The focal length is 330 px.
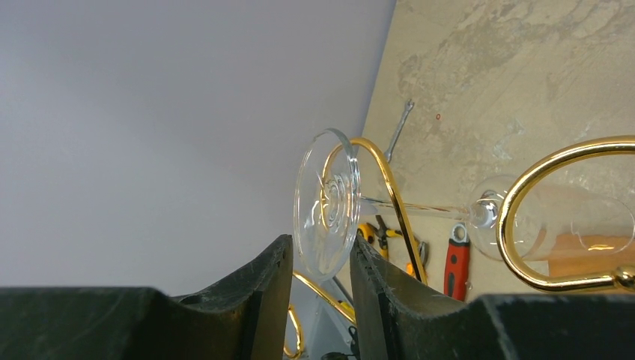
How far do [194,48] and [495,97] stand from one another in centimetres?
49.9

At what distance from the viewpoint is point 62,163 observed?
21.80 inches

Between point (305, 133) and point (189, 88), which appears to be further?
point (305, 133)

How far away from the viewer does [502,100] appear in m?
0.450

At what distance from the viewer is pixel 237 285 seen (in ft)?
0.276

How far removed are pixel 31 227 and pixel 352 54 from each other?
68.8cm

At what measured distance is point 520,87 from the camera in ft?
1.403

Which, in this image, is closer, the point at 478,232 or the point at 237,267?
the point at 478,232

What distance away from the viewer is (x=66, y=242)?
0.600 meters

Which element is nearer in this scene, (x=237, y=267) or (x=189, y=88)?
(x=189, y=88)

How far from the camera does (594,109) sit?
353 millimetres

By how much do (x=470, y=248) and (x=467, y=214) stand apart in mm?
50

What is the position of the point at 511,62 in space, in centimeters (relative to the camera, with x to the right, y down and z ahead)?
(25.8, -16.7, 44.1)

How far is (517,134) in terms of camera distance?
429mm

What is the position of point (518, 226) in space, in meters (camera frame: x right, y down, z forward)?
(0.245, 0.052, 0.405)

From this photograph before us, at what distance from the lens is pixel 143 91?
0.564m

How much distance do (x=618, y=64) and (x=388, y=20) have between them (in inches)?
17.87

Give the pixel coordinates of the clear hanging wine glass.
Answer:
[327,196]
